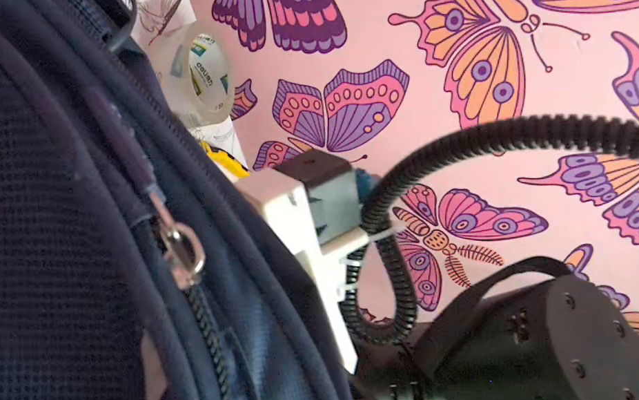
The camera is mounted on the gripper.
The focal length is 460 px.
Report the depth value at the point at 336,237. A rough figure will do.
Approx. 8 in.
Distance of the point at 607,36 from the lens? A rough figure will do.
Approx. 21 in.
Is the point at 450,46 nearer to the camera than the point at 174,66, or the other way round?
The point at 174,66.
